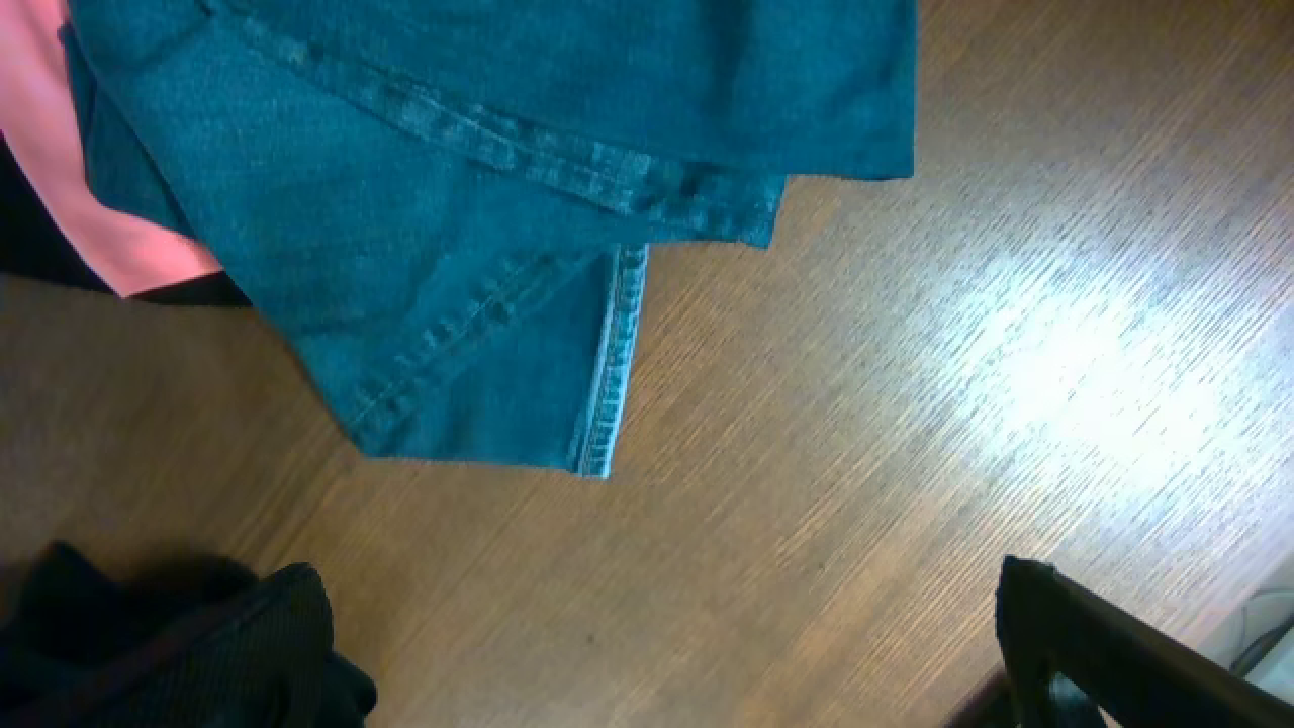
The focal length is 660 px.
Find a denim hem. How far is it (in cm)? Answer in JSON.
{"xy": [595, 437], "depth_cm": 29.0}
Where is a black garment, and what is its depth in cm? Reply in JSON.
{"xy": [37, 253], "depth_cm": 23.7}
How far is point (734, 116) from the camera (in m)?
0.234
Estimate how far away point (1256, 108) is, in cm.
27.5
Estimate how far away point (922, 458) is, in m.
0.301
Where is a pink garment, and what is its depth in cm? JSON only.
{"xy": [146, 259], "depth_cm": 23.8}
